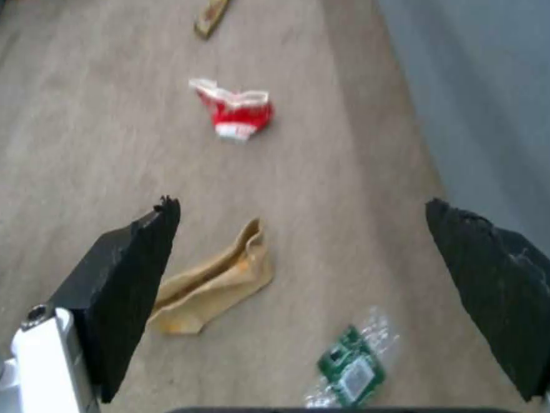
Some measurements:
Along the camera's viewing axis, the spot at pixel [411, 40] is 46.2cm out.
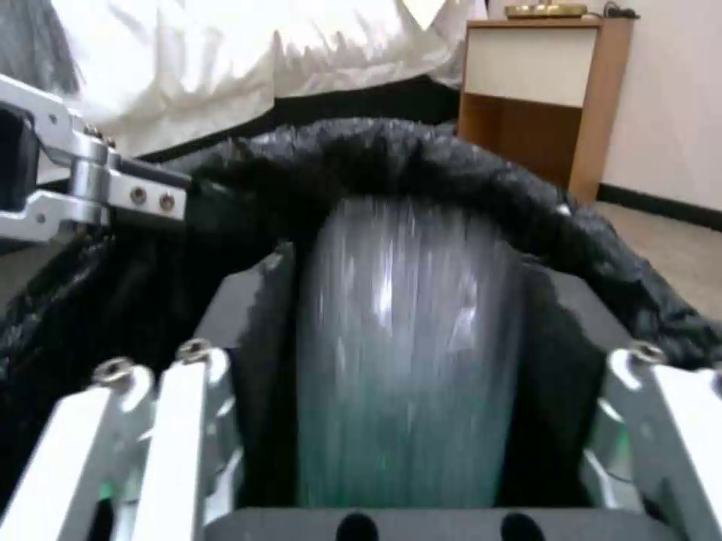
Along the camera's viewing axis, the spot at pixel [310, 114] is 87.7cm out.
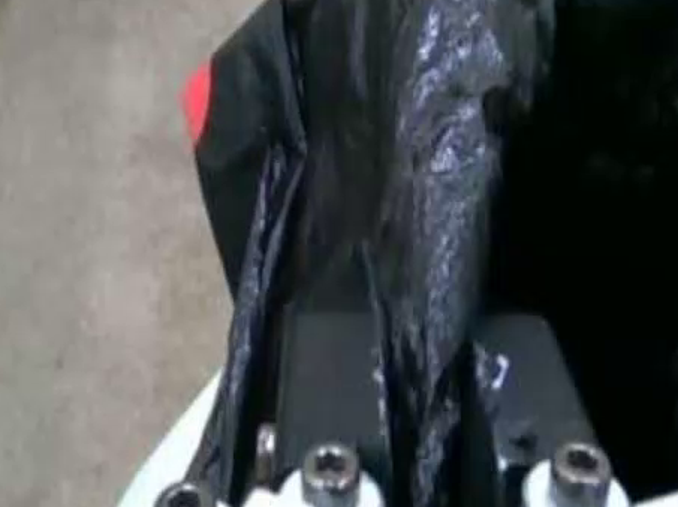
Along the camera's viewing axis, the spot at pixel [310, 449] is 8.8cm out.
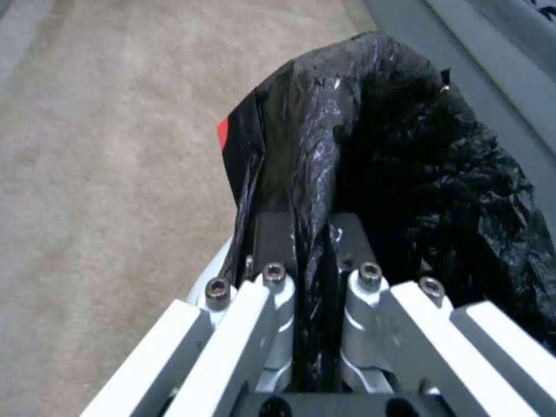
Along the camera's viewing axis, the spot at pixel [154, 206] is 51.1cm out.
